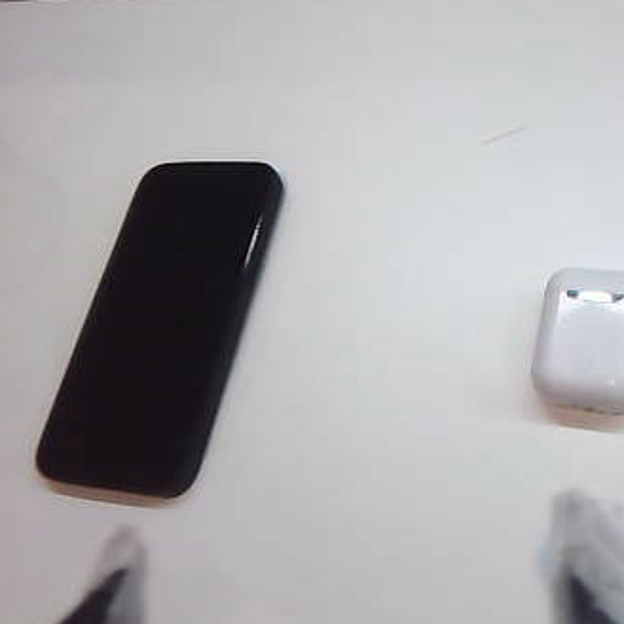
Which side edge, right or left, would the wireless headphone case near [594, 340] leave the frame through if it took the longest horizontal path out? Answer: Left
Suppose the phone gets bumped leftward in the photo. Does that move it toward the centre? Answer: No
